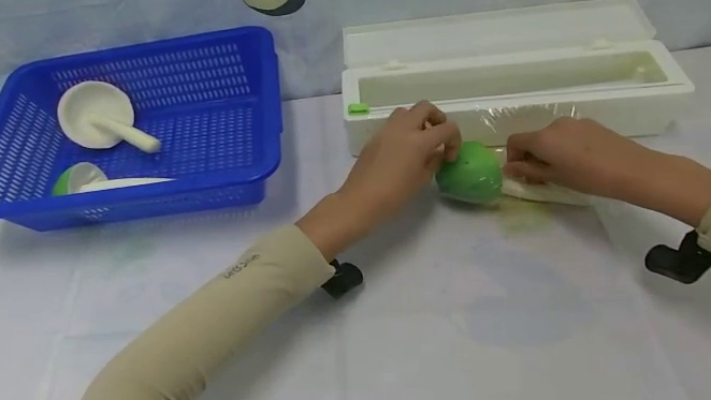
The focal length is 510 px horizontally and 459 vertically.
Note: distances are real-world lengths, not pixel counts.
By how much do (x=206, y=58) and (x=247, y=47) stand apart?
0.057 m

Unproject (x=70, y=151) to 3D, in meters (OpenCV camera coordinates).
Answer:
(-0.370, -0.069, 0.623)

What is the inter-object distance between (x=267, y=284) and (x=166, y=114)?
0.380 metres

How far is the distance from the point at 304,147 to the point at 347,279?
21.7 centimetres

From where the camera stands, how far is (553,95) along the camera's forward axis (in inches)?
21.07

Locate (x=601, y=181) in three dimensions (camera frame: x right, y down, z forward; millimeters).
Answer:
(203, -19, 461)

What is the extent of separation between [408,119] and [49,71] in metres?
0.463

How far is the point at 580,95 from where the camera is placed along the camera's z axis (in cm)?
53.6

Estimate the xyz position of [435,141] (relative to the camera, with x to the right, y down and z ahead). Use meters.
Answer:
(0.070, -0.059, 0.468)

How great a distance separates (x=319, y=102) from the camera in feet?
2.212

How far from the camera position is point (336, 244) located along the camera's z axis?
444 mm

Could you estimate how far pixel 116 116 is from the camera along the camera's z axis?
623 mm

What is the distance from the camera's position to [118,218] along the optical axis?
0.572 m

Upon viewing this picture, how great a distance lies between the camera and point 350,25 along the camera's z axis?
618 millimetres

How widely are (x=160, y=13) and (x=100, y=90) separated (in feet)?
0.443

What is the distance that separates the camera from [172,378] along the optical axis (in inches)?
13.85

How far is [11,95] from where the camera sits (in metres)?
0.567
